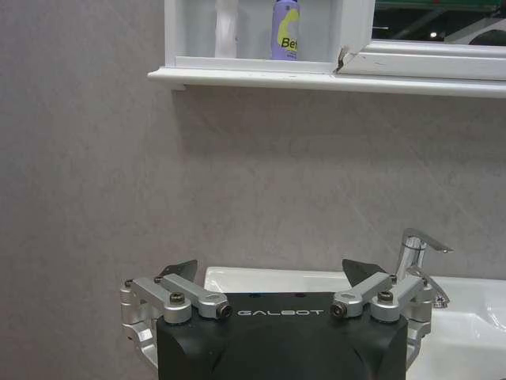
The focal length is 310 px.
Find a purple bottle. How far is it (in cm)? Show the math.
Pixel: (283, 33)
Opposite edges: (272, 29), (297, 30)
Size in pixels = sqrt((297 - 272)^2 + (30 - 29)^2) = 25 px
Physical size: about 4.1 cm
Distance from the camera = focal length * physical size / size in pixels = 310 * 4.1 / 25 = 50.8 cm
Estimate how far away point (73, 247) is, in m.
0.67
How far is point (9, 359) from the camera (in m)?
0.74
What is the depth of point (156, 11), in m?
0.57
